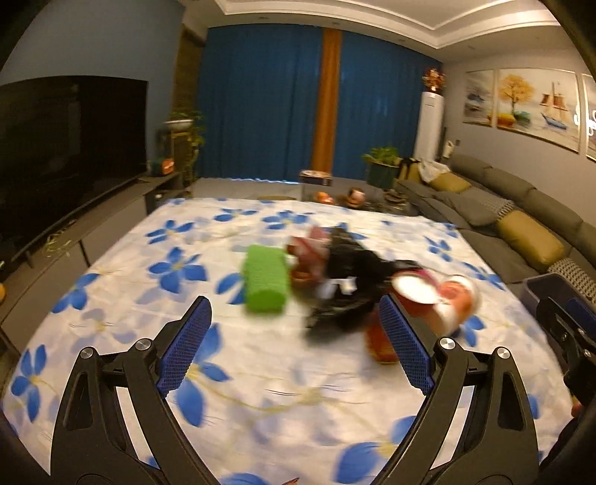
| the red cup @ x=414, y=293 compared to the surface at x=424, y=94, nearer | The red cup @ x=414, y=293 |
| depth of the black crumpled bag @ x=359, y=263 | 25.1 centimetres |
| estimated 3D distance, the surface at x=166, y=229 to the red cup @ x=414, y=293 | 43.3 centimetres |
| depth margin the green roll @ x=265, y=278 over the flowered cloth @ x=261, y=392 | 9.9 centimetres |
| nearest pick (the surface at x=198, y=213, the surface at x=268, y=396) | The surface at x=268, y=396 |
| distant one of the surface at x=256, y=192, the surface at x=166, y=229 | The surface at x=256, y=192 |
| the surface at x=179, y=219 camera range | 45.0 centimetres |
